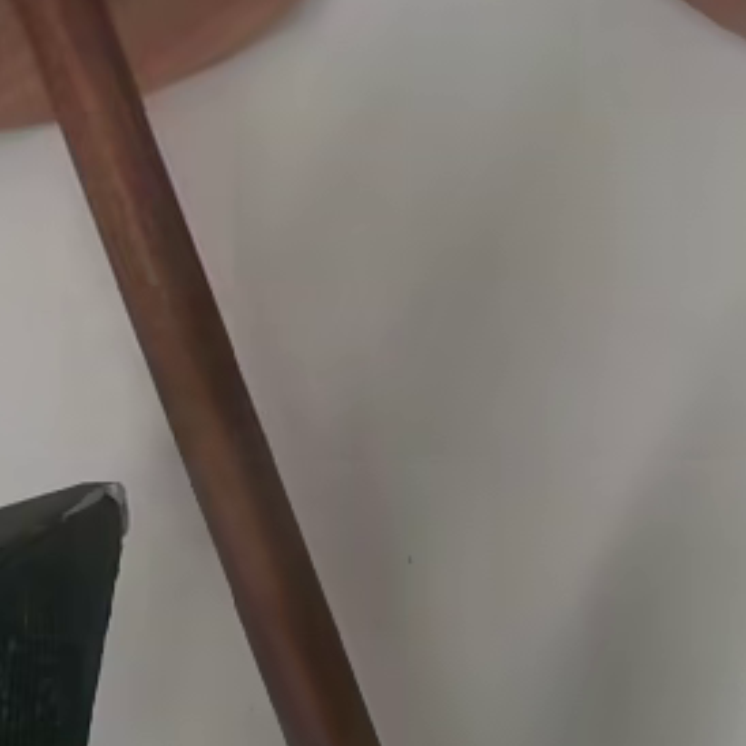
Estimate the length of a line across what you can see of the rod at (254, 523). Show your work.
Real size ≈ 1.0 cm
Endpoints: (213, 539), (292, 509)
Size in the image = √((292 - 213)² + (539 - 509)²) = 85 px
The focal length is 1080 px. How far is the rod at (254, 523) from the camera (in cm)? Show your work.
Depth = focal length × real size / size in the image = 1080 × 1.0 / 85 = 12.7 cm
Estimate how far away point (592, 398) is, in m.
0.174
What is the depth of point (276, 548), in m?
0.132
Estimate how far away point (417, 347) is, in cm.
17.9
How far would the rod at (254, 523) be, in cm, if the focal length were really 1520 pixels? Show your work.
Depth = focal length × real size / size in the image = 1520 × 1.0 / 85 = 17.9 cm
